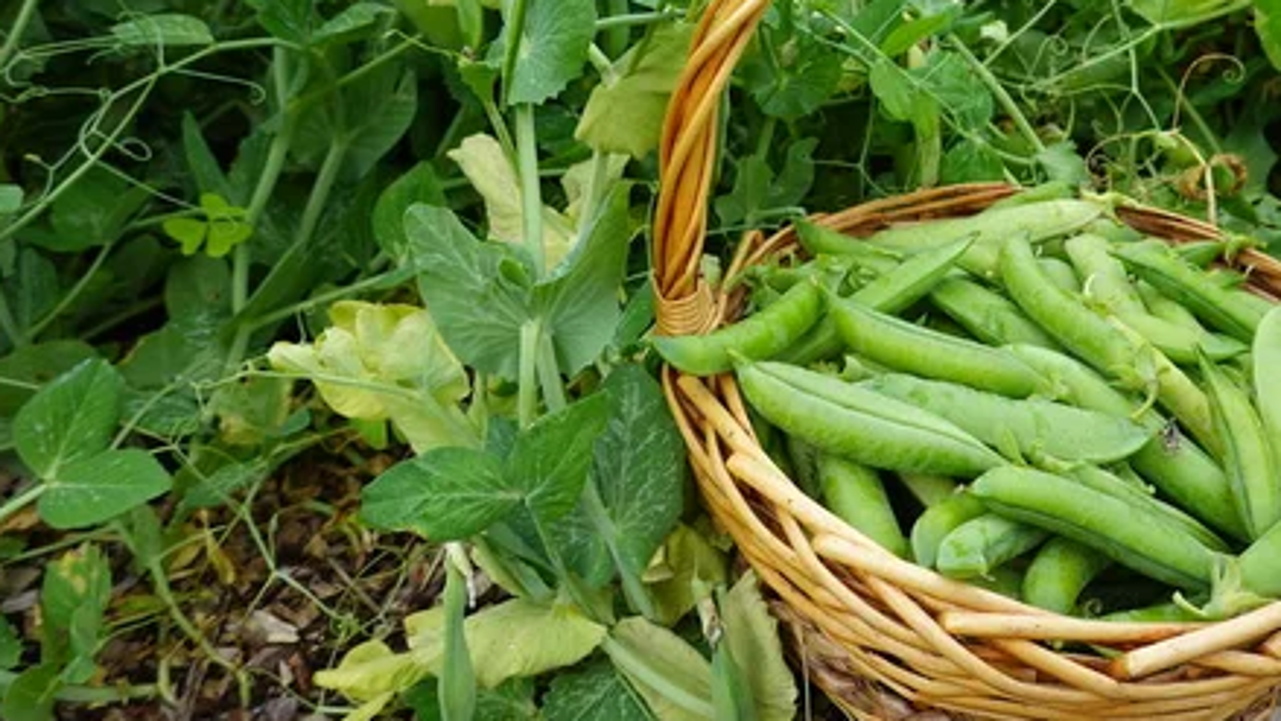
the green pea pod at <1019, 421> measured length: 7.8 centimeters
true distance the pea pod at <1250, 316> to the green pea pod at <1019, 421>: 9.5 centimeters
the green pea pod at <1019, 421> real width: 1.6 centimeters
